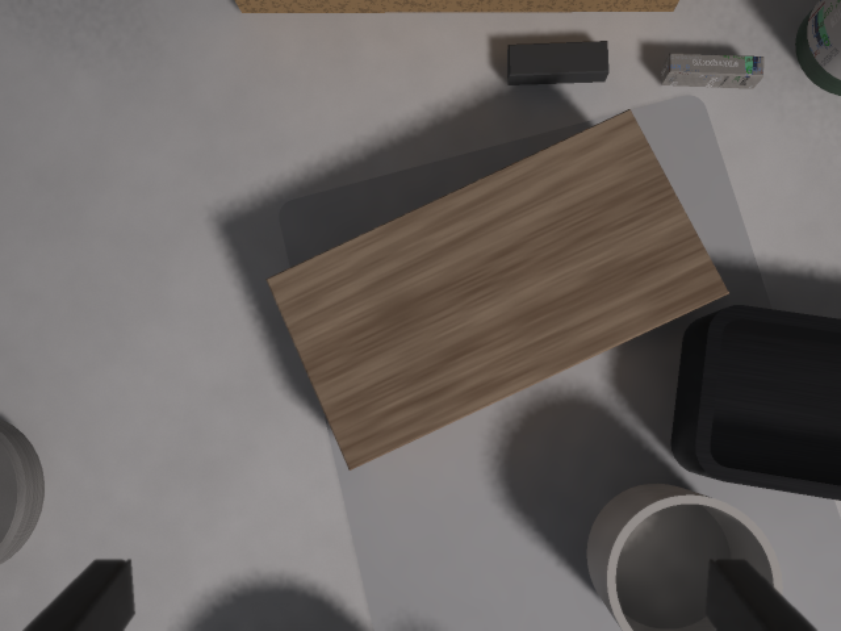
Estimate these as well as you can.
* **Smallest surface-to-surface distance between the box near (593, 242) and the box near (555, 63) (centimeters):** 3.7 cm
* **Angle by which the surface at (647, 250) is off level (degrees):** 0 degrees
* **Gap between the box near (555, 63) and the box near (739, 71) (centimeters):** 3.2 cm
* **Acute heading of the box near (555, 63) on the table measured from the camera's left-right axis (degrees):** 1 degree
